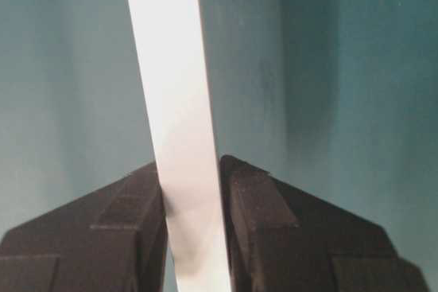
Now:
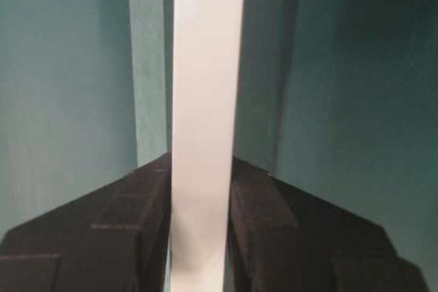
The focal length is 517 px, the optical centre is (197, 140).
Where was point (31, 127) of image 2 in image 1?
[86, 37]
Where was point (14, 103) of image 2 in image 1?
[74, 21]
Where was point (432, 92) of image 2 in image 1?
out of view
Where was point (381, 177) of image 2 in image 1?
[323, 51]
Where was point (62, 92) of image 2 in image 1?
[104, 10]
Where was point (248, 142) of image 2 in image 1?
[229, 34]
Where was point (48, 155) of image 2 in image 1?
[98, 57]
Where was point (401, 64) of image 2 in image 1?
out of view
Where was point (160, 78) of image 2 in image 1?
out of view
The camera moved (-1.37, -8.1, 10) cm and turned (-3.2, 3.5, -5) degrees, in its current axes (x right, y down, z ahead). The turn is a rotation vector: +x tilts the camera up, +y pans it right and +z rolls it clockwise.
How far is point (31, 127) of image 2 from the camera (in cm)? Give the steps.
Same point in image 1: (86, 37)
Lens distortion: small
Corrected for the turn = (86, 37) rotated by (3.2, -3.5, 5) degrees = (62, -6)
Shift in y = -6 − 127 = -133 px
Pixels from centre = -6 − 140 = -146 px
Depth = (focal length × move down − pixels from centre × move ahead) ÷ shift = (517 × (-8.1) − (-146) × 10) ÷ (-133) = (-4187.7 − (-1460)) ÷ (-133) = -2727.7 ÷ (-133) = 20.5 cm
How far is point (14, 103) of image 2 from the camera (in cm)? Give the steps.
Same point in image 1: (74, 21)
Lens distortion: small
Corrected for the turn = (74, 21) rotated by (3.2, -3.5, 5) degrees = (51, -24)
Shift in y = -24 − 103 = -127 px
Pixels from centre = -24 − 140 = -164 px
Depth = (focal length × move down − pixels from centre × move ahead) ÷ shift = (517 × (-8.1) − (-164) × 10) ÷ (-127) = (-4187.7 − (-1640)) ÷ (-127) = -2547.7 ÷ (-127) = 20.1 cm
